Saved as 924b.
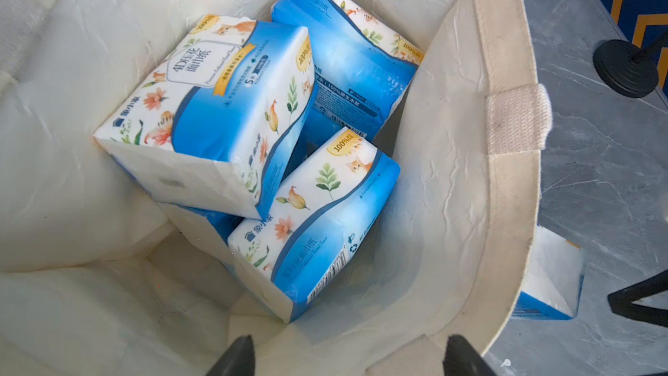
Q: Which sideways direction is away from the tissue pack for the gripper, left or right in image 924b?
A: right
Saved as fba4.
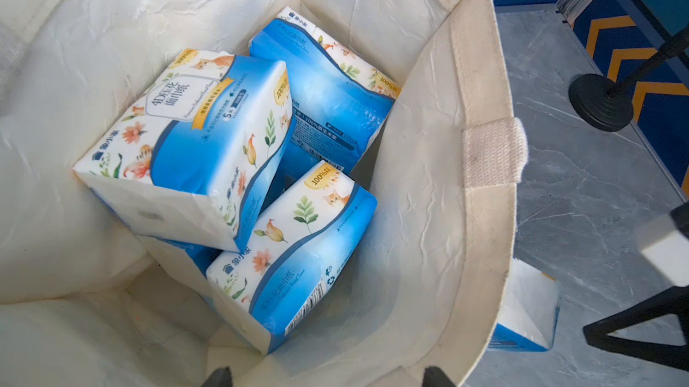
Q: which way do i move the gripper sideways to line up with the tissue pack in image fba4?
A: left
